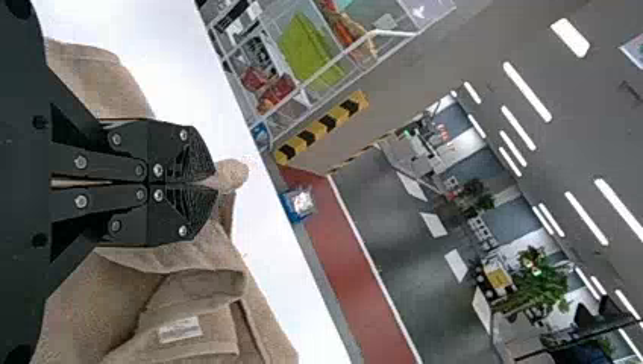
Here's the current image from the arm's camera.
I'd like the distance from the camera to the surface at (622, 23). I need it in metres. Number only.
2.65
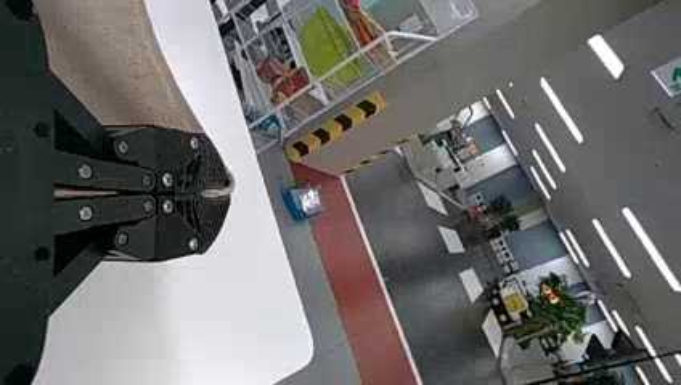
I'd like the distance from the camera to the surface at (428, 98). I need it in metres. Number only.
2.47
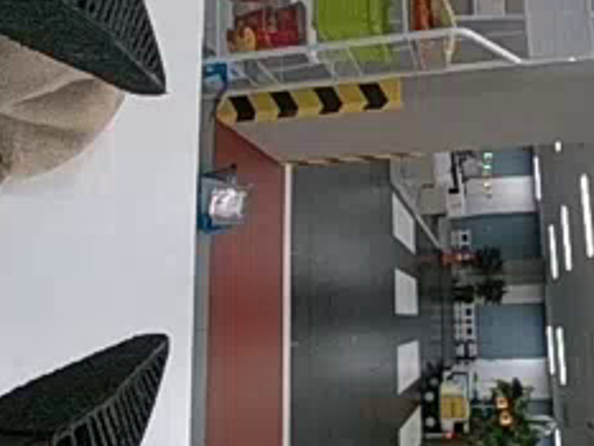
I'd like the distance from the camera to the towel at (21, 105). I need it in metres. Number only.
0.35
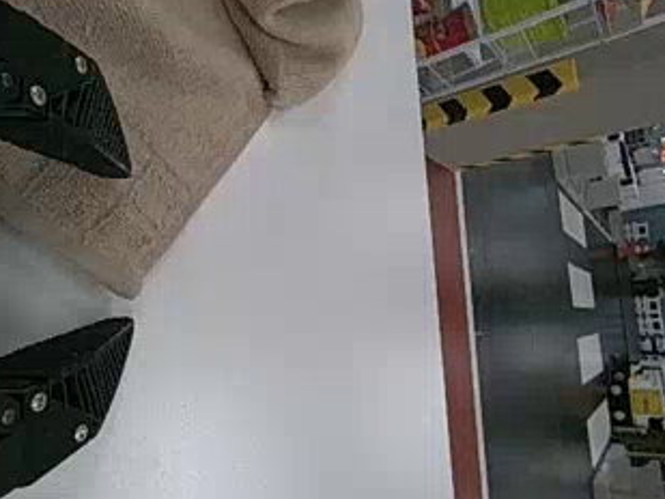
I'd like the distance from the camera to the towel at (160, 127). I need it in metres. Number only.
0.22
